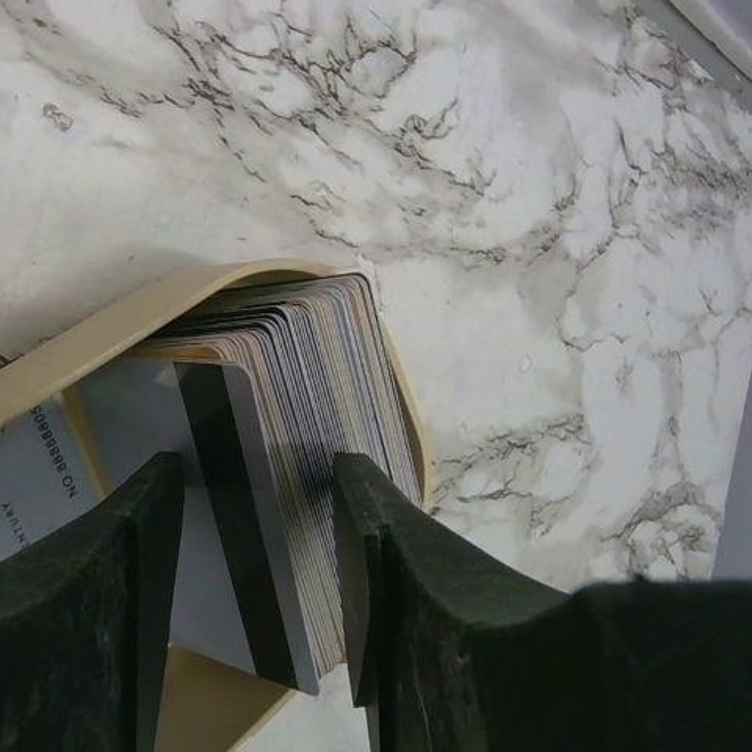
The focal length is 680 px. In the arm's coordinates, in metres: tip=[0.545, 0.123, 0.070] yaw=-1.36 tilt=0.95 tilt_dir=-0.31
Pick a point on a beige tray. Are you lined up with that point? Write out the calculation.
Beige tray: pixel (220, 701)
Where the gripper would land if it went straight down: (260, 464)
Offset right in the picture ≈ 0.000 m
Offset up in the picture ≈ -0.064 m
Picture right, in the arm's axes = (cos(yaw), sin(yaw)) = (cos(-1.36), sin(-1.36)) = (0.209, -0.978)
Picture up, in the arm's axes = (-sin(yaw), cos(yaw)) = (0.978, 0.209)
Move = offset right × picture right + offset up × picture up = 0.000 × (0.209, -0.978) + (-0.064) × (0.978, 0.209) = (-0.063, -0.013) m
New position = tip + move = (0.545, 0.123) + (-0.063, -0.013) = (0.482, 0.110) m
Length of the move = √((-0.063)² + (-0.013)²) = 0.064 m
Lined up (within 0.02 m)? 0.064 ≥ 0.02, so no
